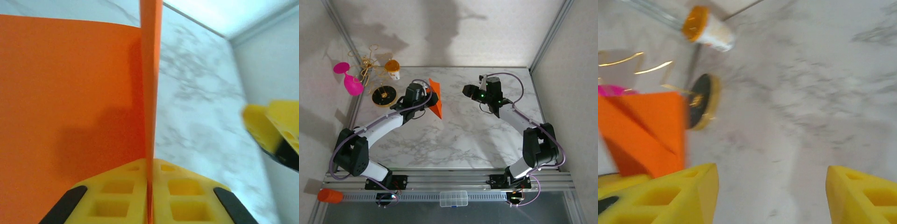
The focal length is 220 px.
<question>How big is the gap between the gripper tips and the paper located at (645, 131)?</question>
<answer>0.157 m</answer>
